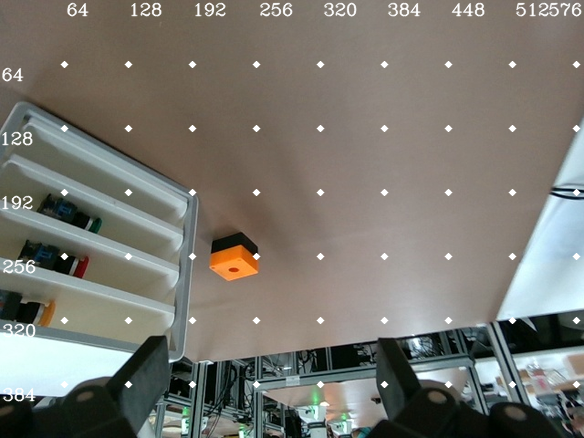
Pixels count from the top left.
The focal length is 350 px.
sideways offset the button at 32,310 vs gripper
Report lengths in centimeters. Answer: Something like 32.3 centimetres to the left.
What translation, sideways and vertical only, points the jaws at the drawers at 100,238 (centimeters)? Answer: 25.0 centimetres to the left and 1.4 centimetres up in the end effector's frame.
